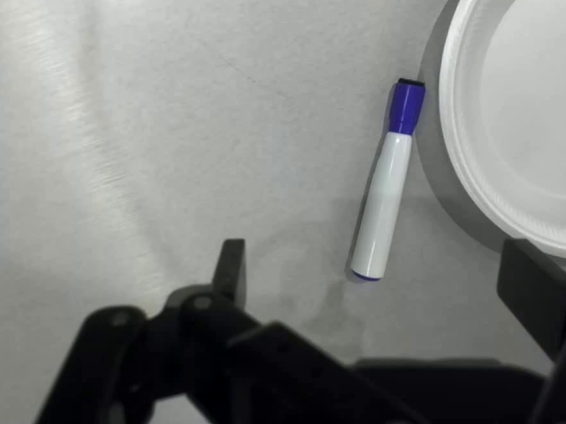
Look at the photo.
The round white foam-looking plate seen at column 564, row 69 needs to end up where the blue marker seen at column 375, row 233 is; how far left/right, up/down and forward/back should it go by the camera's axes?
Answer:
Left by 12.0 centimetres, down by 10.5 centimetres, forward by 0.2 centimetres
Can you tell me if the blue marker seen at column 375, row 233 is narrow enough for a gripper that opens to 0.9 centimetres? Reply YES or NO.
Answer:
NO
